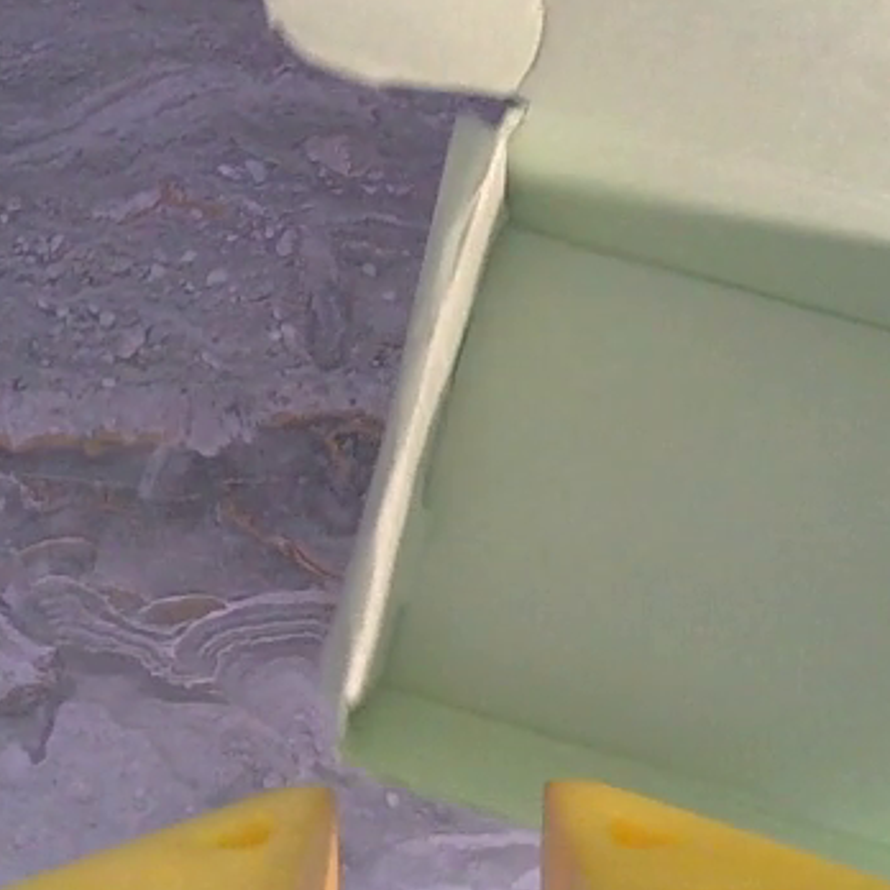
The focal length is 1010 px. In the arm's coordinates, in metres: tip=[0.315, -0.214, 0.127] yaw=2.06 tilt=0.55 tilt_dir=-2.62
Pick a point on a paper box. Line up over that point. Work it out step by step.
Paper box: pixel (796, 512)
Spot straight below the gripper: (442, 694)
Error right in the picture ≈ 0.072 m
Error up in the picture ≈ 0.037 m
Picture right, in the arm's axes = (cos(yaw), sin(yaw)) = (cos(2.06), sin(2.06)) = (-0.470, 0.883)
Picture up, in the arm's axes = (-sin(yaw), cos(yaw)) = (-0.883, -0.470)
Move = error right * picture right + error up * picture up = 0.072 * (-0.470, 0.883) + 0.037 * (-0.883, -0.470) = (-0.067, 0.046) m
Target = tip + move = (0.315, -0.214) + (-0.067, 0.046) = (0.248, -0.168) m
Distance to move = sqrt((-0.067)^2 + 0.046^2) = 0.081 m
Lined up before moving (within 0.02 m)? 0.081 >= 0.02, so no
